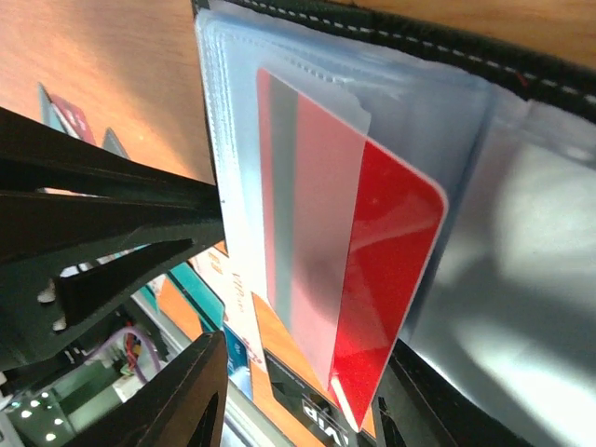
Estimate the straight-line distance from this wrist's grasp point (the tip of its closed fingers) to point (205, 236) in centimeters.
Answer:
6.0

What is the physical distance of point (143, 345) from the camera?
420 millimetres

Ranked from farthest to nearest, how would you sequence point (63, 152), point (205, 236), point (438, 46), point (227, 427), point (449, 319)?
point (227, 427) → point (205, 236) → point (63, 152) → point (449, 319) → point (438, 46)

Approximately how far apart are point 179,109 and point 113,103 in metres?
0.068

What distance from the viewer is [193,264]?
21.2 centimetres

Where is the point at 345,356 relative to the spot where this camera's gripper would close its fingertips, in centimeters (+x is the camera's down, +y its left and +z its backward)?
(0.3, -1.3, -0.3)

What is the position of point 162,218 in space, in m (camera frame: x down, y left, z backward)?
(-0.001, 0.042, -0.116)

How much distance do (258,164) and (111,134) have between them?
0.145 m

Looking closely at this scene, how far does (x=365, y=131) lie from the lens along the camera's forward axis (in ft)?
0.213

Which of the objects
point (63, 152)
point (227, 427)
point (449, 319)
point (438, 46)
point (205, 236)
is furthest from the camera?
point (227, 427)

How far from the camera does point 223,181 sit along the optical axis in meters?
0.118

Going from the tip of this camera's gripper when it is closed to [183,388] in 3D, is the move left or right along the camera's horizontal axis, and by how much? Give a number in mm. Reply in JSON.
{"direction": "left", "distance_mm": 21}

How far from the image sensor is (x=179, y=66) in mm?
123

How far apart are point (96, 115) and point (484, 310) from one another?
218 millimetres

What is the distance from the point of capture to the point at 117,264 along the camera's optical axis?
132 mm

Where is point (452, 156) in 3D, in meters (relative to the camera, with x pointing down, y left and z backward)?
(-0.011, -0.027, -0.064)

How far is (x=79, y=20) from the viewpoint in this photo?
16.3 cm

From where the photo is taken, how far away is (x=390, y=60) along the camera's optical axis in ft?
0.216

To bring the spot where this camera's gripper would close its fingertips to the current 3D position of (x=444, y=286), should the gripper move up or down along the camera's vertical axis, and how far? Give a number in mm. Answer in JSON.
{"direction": "up", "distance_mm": 20}

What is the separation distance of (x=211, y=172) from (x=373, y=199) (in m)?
0.090

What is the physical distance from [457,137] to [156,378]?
69 millimetres

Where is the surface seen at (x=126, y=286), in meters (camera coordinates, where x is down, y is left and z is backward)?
(0.023, 0.060, -0.129)

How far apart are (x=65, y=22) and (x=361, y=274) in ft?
0.628

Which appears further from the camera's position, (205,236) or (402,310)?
(205,236)

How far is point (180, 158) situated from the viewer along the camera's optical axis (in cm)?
15.7

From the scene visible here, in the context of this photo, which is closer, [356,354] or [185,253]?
[356,354]

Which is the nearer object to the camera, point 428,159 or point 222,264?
point 428,159
